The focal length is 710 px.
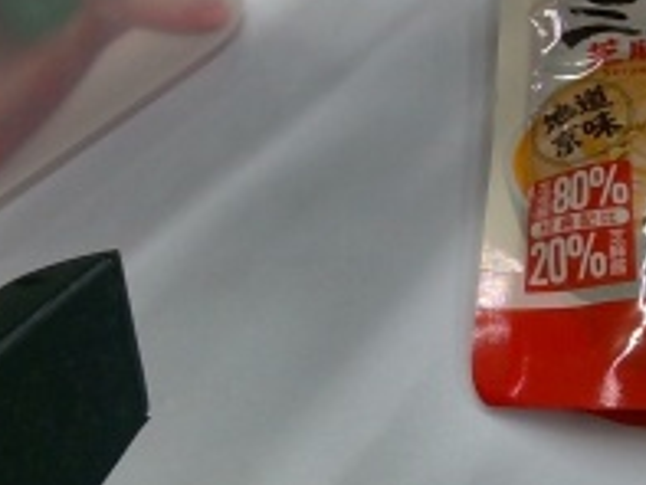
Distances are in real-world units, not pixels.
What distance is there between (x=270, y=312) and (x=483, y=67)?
92mm

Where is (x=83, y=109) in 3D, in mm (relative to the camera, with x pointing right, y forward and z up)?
(-59, 194, 33)

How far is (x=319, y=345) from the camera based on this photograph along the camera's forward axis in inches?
6.20

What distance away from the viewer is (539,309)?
14.0cm

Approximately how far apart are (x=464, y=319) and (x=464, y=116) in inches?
2.41

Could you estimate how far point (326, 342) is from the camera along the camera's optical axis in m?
0.157

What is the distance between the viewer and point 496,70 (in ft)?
0.604

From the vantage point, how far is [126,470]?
0.490 ft

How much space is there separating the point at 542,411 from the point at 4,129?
0.456 feet

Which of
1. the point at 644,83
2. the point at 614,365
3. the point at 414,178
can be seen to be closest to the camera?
the point at 614,365

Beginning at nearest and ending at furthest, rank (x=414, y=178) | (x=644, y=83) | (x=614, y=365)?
(x=614, y=365) < (x=644, y=83) < (x=414, y=178)

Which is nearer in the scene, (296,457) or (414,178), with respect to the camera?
(296,457)

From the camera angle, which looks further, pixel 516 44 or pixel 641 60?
pixel 516 44

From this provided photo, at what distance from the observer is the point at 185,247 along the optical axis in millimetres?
179

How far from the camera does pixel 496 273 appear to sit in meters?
0.150

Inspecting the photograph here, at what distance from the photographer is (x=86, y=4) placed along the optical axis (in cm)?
17.7

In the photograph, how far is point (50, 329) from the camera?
7.6 cm

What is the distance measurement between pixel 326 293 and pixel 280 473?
42 mm

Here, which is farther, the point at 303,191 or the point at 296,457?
the point at 303,191

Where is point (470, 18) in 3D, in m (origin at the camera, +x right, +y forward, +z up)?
(0.044, 0.209, 0.065)

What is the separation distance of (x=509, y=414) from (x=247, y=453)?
5.4cm

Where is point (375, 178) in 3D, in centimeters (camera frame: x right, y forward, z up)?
(1.4, 18.1, 1.6)

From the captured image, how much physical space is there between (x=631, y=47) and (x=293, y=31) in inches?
3.86
